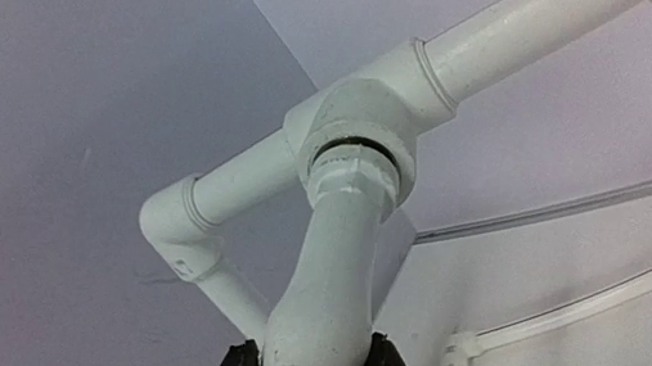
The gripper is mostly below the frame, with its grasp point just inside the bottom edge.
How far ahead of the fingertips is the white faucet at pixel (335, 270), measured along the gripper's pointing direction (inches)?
0.4 in or so.

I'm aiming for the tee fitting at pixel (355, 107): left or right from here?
Right.

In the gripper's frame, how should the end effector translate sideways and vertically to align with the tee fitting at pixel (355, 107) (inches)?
It's 0.5 in right and 1.4 in up in the gripper's frame.

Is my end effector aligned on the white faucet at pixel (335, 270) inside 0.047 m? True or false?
true

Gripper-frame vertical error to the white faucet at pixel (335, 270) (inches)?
Go 0.8 in up.

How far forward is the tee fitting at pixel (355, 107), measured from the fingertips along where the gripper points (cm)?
That'd be 6.8 cm.

